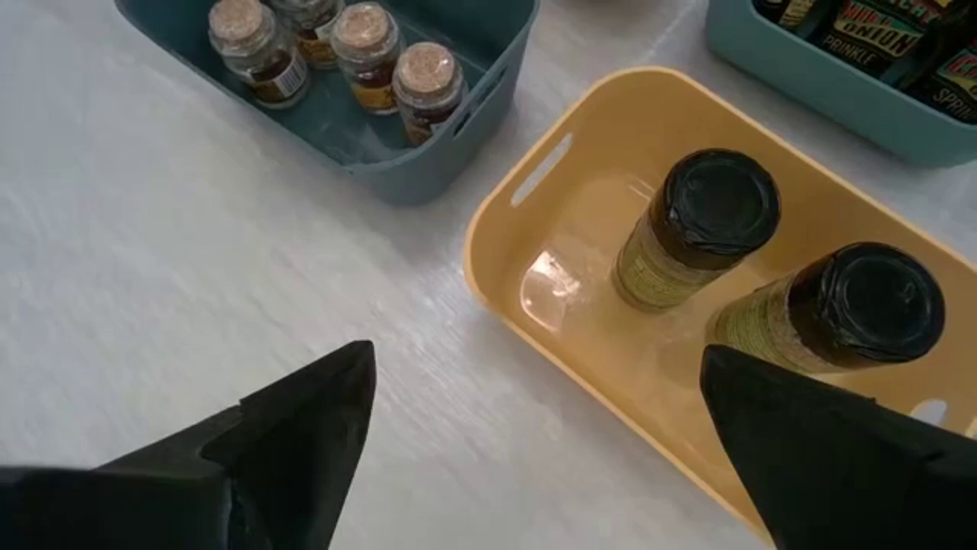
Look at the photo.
The side of the image the dark-topped jar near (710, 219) must move toward to reach the small teal bin near (863, 104) is the right.
camera-frame move from the small teal bin near (863, 104) to the yellow bin near (554, 220): 7 in to the left, 2 in down and 1 in forward
The vertical direction in the picture that takes the dark-topped jar to the small teal bin near (863, 104) is up.
Camera depth of the yellow bin near (554, 220) relative to the dark-topped jar: farther.
